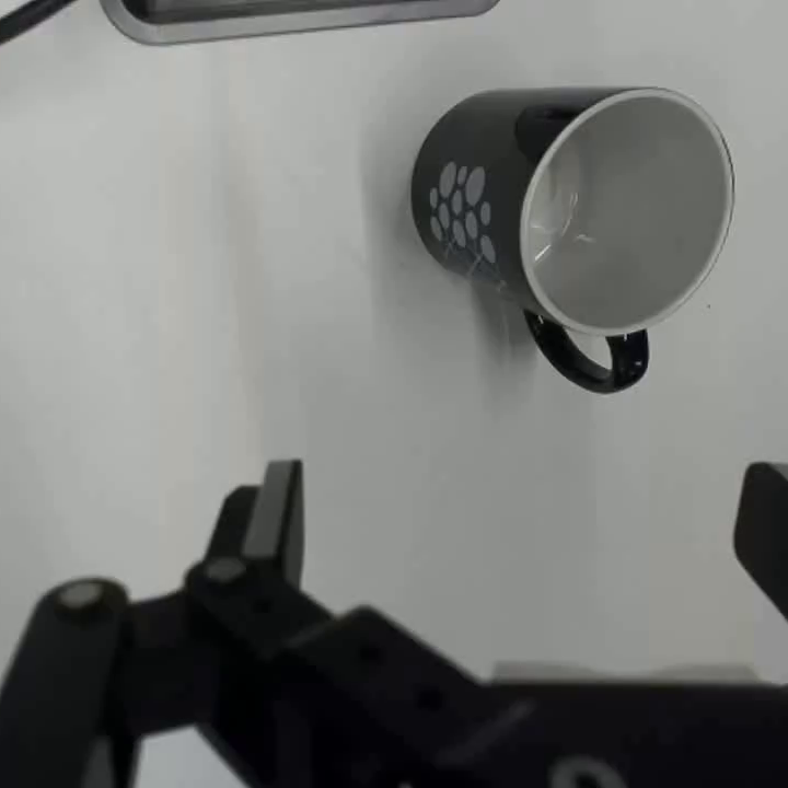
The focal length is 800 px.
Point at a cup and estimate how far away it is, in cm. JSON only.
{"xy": [570, 176], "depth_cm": 36.8}
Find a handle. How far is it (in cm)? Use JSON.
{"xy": [604, 381], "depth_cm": 32.0}
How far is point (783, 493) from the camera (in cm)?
14.5
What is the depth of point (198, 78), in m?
0.311
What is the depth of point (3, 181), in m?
0.300
